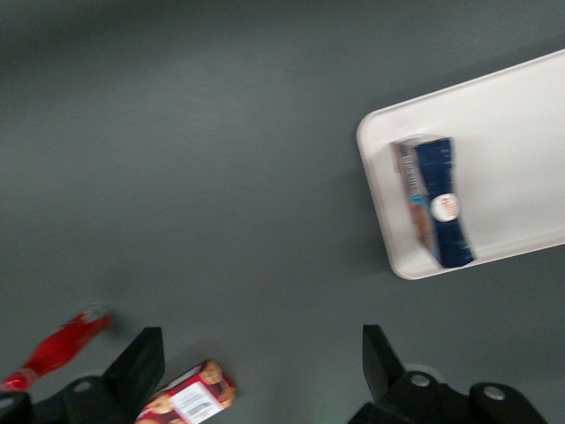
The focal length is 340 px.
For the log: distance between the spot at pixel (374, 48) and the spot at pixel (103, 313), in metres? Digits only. 0.549
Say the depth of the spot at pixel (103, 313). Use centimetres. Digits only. 53.9
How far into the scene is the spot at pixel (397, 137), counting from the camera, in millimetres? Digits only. 437
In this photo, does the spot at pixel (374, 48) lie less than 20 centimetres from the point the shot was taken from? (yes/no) No
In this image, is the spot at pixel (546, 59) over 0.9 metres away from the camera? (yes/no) No
